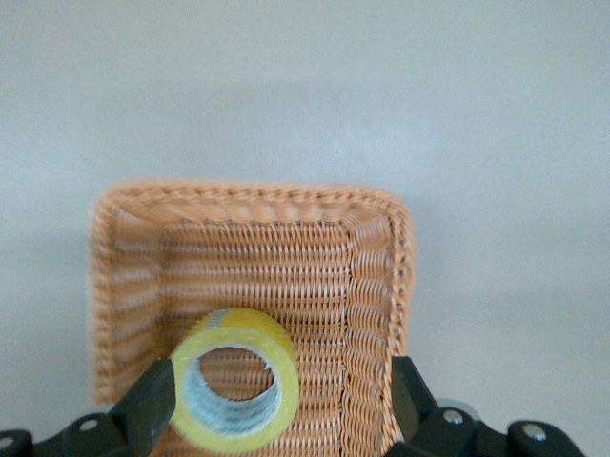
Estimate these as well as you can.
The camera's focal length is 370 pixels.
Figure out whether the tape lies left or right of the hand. Left
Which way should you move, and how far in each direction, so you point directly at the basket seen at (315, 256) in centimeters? 2.0 centimeters right, 1.6 centimeters up
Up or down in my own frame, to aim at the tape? Down
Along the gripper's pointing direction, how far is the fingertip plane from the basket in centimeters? About 17.4 centimeters
